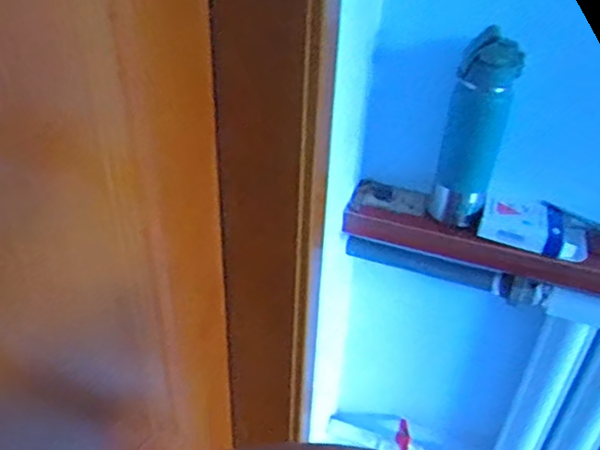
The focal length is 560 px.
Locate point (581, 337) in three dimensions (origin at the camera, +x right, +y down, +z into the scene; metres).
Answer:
(0.463, 0.185, 0.916)

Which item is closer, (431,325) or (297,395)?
(297,395)

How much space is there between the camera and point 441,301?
0.98 metres

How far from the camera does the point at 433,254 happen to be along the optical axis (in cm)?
87.9

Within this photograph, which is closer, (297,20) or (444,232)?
(297,20)

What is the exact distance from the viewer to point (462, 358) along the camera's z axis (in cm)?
106.1

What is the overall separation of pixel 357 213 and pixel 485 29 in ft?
1.05

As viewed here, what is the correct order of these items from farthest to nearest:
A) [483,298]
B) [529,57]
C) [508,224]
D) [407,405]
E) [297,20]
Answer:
[407,405], [483,298], [508,224], [529,57], [297,20]

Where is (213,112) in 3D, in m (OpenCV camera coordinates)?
(-0.090, -0.117, 0.581)

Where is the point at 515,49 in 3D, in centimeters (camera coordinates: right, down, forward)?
(29.4, -24.0, 75.9)

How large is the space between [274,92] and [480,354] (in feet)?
2.31

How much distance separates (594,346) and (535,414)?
9.16 inches

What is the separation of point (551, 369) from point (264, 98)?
75.1 centimetres

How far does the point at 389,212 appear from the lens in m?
0.89

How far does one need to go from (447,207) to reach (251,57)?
0.43m

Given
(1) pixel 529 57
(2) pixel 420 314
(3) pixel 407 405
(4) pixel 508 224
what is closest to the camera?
(1) pixel 529 57

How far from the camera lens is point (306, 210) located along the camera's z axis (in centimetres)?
65.1

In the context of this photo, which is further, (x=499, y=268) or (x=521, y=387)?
(x=521, y=387)

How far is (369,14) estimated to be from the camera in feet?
2.48

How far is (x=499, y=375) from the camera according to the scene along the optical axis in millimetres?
1051

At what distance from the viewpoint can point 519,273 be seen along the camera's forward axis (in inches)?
33.16

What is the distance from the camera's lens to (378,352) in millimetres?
1157

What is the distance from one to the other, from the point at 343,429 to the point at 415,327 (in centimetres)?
35.5
